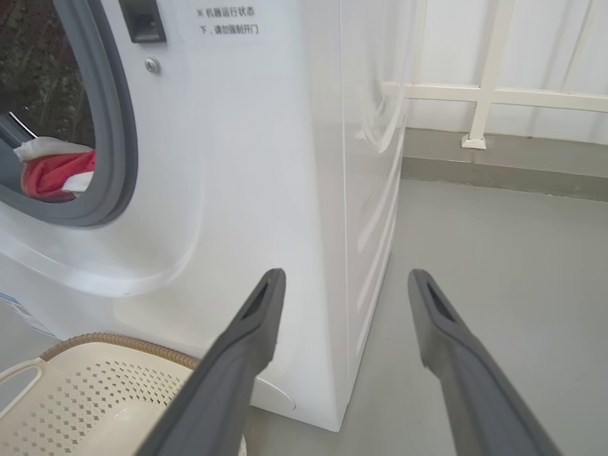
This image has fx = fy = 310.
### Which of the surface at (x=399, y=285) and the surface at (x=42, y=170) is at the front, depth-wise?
The surface at (x=42, y=170)

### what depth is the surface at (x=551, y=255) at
0.627 metres

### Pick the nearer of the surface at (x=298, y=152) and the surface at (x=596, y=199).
The surface at (x=298, y=152)

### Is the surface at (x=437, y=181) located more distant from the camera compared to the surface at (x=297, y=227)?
Yes

